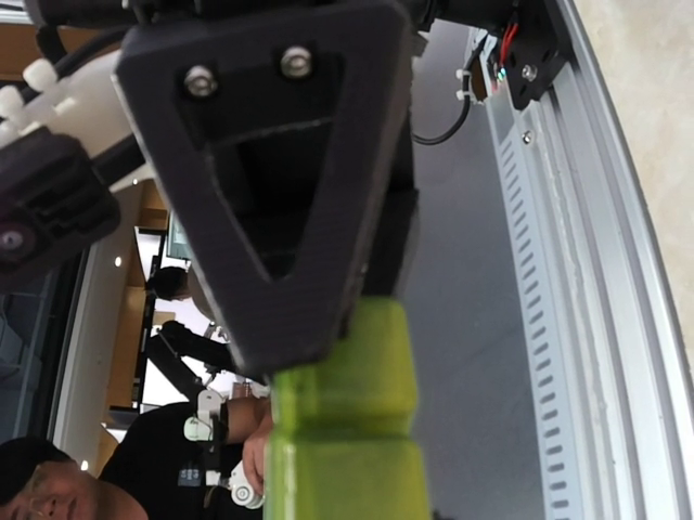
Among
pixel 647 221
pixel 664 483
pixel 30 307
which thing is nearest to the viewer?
pixel 664 483

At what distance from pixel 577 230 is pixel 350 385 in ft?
0.88

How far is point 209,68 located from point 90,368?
559.0 centimetres

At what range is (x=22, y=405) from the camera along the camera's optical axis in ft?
14.40

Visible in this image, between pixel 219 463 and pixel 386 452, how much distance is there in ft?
3.36

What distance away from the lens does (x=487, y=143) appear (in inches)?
17.88

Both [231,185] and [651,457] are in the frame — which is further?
[651,457]

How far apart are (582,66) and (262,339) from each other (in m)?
0.32

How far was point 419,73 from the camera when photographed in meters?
0.66

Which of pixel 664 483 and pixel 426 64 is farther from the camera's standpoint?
pixel 426 64

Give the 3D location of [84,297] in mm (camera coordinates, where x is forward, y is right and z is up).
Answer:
(5089, -2508, -359)

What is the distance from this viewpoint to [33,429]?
14.476ft

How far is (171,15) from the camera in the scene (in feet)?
0.39

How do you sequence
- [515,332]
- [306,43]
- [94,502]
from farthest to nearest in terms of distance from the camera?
[94,502] → [515,332] → [306,43]

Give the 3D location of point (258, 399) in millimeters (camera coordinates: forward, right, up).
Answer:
(1095, -168, -281)

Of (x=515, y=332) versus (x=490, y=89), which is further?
(x=490, y=89)

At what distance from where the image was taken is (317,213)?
0.314ft

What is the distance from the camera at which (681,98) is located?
0.778 ft

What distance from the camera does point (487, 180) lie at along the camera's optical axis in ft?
1.47

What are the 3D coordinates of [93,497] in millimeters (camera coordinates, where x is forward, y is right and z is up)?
(897, -444, -426)

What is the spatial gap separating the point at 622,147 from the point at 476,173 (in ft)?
0.64

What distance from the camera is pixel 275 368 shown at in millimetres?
87

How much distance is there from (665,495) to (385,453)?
20.3 cm
